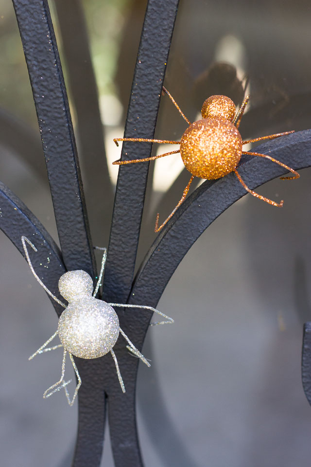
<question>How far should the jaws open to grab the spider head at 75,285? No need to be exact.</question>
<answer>20 mm</answer>
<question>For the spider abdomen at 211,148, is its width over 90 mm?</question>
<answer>no</answer>
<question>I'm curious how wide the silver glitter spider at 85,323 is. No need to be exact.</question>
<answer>81 mm</answer>
